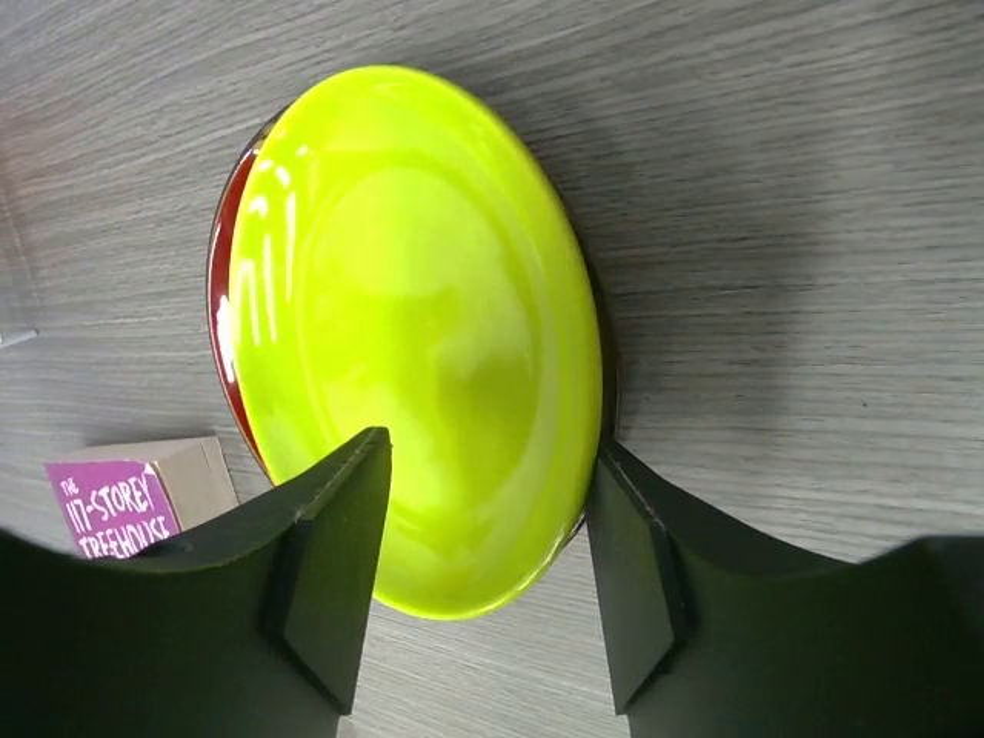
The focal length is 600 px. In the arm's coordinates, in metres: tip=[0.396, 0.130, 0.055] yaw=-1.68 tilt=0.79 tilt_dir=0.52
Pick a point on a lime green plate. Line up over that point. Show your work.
Lime green plate: pixel (429, 339)
Going straight down, the gripper lands at: (494, 434)
Error right in the picture ≈ -0.022 m
Error up in the picture ≈ 0.022 m
Picture right, in the arm's axes = (cos(yaw), sin(yaw)) = (cos(-1.68), sin(-1.68)) = (-0.109, -0.994)
Picture up, in the arm's axes = (-sin(yaw), cos(yaw)) = (0.994, -0.109)
Move = error right × picture right + error up × picture up = -0.022 × (-0.109, -0.994) + 0.022 × (0.994, -0.109) = (0.024, 0.019) m
Target = tip + move = (0.396, 0.130) + (0.024, 0.019) = (0.420, 0.149) m
Length of the move = √(0.024² + 0.019²) = 0.031 m
Lined up to begin with (within 0.02 m)? 0.031 ≥ 0.02, so no
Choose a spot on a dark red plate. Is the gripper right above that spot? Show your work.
Dark red plate: pixel (228, 362)
Going straight down, the gripper lands at: (494, 434)
Error right in the picture ≈ -0.107 m
Error up in the picture ≈ 0.003 m
Picture right, in the arm's axes = (cos(yaw), sin(yaw)) = (cos(-1.68), sin(-1.68)) = (-0.109, -0.994)
Picture up, in the arm's axes = (-sin(yaw), cos(yaw)) = (0.994, -0.109)
Move = error right × picture right + error up × picture up = -0.107 × (-0.109, -0.994) + 0.003 × (0.994, -0.109) = (0.015, 0.106) m
Target = tip + move = (0.396, 0.130) + (0.015, 0.106) = (0.411, 0.236) m
Length of the move = √(0.015² + 0.106²) = 0.107 m
Lined up (within 0.02 m)? 0.107 ≥ 0.02, so no
